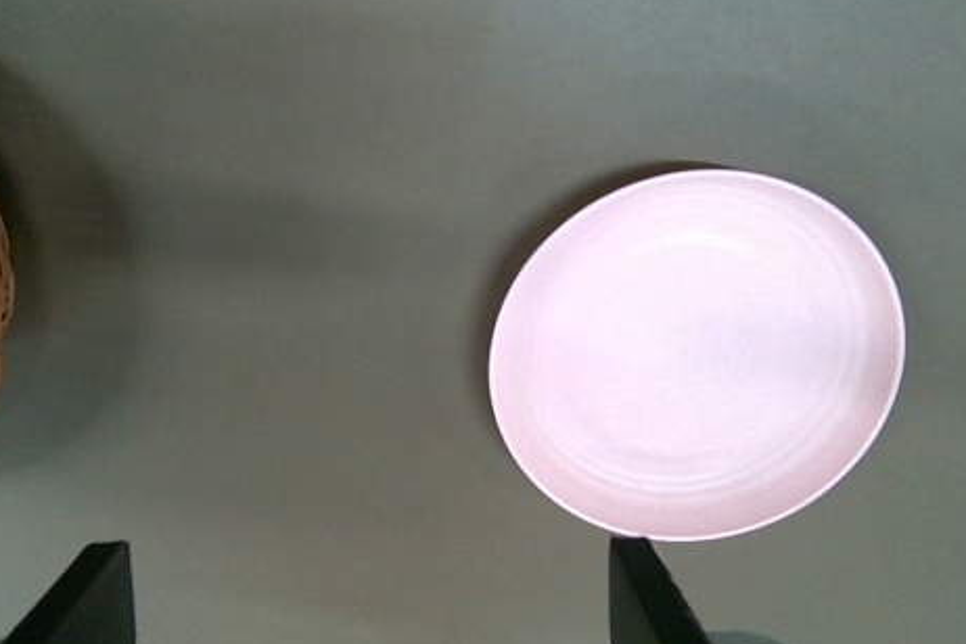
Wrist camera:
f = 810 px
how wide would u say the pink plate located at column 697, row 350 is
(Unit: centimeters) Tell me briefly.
In reality, the pink plate located at column 697, row 350 is 19.5 cm wide.
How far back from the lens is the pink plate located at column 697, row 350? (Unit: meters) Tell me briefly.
The pink plate located at column 697, row 350 sits 0.405 m from the camera.
